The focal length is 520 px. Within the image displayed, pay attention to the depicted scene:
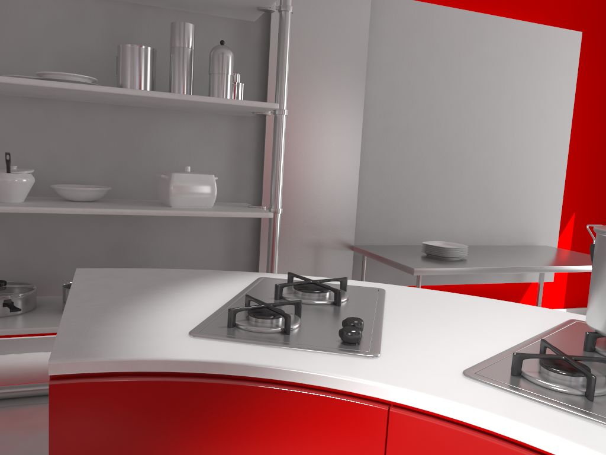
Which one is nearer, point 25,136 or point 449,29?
point 25,136

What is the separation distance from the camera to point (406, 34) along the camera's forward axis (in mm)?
3245

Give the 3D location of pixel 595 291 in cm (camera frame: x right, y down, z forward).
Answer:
(47, 10, 85)

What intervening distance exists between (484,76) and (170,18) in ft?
6.67

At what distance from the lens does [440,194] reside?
137 inches

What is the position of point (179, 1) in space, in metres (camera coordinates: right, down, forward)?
(-0.61, -1.11, 2.58)

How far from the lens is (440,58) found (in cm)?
335

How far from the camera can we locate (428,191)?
3446mm

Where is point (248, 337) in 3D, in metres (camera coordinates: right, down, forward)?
(-0.08, 0.17, 0.82)

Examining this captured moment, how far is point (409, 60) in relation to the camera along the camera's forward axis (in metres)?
3.28

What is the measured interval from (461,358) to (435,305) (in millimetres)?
310

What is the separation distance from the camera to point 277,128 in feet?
8.84

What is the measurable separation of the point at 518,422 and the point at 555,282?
417 cm

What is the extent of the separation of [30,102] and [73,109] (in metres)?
0.19

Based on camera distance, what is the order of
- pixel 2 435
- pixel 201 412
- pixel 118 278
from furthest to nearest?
pixel 2 435, pixel 118 278, pixel 201 412

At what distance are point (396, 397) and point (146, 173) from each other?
241 cm

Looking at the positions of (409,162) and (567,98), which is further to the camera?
(567,98)

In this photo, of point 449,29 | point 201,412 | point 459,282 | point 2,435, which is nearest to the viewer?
point 201,412

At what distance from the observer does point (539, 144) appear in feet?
12.2

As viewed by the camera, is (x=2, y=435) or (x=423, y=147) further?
(x=423, y=147)

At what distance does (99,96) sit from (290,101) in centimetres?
106

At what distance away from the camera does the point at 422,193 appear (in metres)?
3.43

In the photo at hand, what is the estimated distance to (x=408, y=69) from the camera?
3.28m
